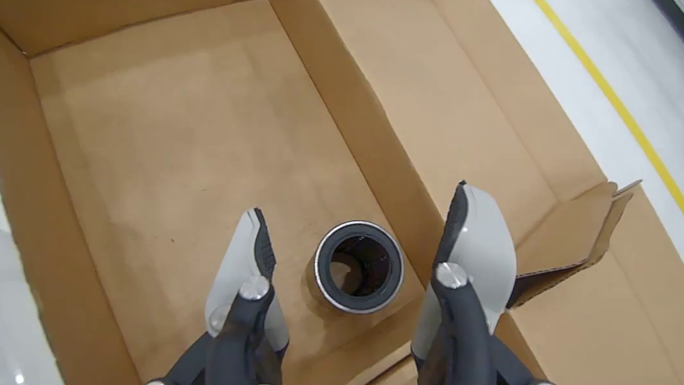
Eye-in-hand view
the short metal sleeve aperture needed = 52 millimetres
